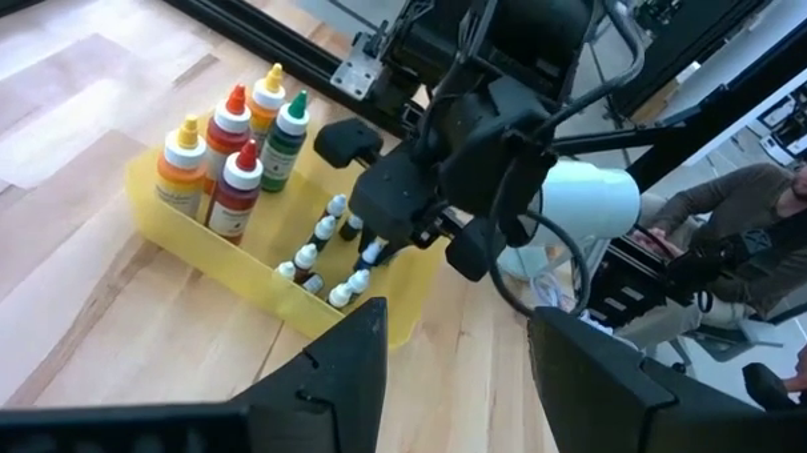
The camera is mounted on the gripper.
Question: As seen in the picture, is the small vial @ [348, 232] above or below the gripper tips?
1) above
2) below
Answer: 1

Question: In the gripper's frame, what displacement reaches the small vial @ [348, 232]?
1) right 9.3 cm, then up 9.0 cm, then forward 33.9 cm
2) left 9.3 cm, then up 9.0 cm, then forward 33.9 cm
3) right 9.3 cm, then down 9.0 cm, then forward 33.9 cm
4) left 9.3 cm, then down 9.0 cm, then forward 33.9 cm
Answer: 4

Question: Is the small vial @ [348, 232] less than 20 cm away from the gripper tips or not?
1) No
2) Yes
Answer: 1

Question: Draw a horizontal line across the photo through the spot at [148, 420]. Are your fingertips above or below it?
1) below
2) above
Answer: 2

